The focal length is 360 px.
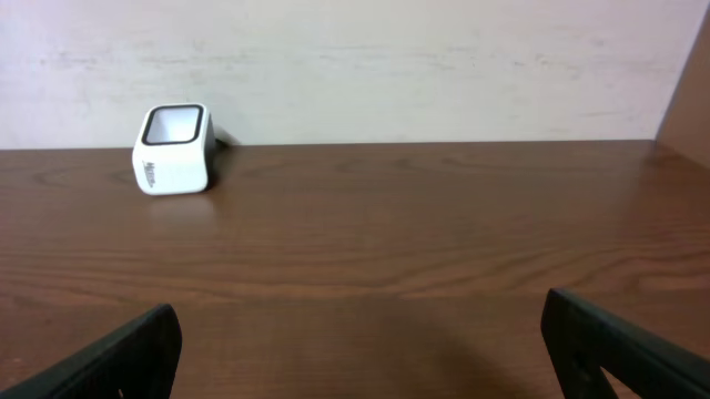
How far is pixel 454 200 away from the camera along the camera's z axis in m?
0.46

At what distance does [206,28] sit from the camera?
20.45 inches

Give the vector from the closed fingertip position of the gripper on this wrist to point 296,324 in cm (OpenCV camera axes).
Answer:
(-4.5, 6.9, 20.1)

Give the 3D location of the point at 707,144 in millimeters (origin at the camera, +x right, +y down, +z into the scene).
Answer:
(535, -80, 537)

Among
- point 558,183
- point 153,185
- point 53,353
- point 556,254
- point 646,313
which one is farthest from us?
point 558,183

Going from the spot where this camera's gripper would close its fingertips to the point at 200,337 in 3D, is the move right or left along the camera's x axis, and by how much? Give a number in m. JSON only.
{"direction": "left", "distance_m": 0.120}

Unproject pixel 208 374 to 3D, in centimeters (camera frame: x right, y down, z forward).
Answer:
(-10.4, 12.8, 25.8)

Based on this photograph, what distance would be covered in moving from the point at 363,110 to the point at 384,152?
7.7 centimetres

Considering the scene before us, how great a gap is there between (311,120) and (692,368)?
1.875 feet

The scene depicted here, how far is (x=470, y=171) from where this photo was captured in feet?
1.73

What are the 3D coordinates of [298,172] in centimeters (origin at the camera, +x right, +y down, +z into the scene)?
(-7.7, -3.7, 52.6)

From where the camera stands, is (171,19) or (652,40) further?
(652,40)

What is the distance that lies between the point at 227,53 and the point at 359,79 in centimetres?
20.2

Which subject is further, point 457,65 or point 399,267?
point 457,65

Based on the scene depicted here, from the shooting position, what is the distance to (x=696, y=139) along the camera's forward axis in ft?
1.82

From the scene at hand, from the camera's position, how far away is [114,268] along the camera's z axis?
35.3cm

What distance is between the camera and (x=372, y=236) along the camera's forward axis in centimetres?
39.5

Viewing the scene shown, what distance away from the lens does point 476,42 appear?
0.54 m

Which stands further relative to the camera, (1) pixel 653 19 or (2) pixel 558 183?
(1) pixel 653 19

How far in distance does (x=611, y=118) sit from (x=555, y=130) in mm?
95

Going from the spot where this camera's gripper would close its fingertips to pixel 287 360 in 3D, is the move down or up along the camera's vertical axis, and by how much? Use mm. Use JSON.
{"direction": "down", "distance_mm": 86}

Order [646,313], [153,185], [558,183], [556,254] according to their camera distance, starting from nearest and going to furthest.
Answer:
[646,313] → [556,254] → [153,185] → [558,183]

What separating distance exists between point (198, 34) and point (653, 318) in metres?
0.63

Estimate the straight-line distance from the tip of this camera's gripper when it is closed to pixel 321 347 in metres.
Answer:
0.20

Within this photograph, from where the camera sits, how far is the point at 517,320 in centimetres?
29.7

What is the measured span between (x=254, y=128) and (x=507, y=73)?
0.41 m

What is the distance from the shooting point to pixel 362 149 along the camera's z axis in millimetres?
596
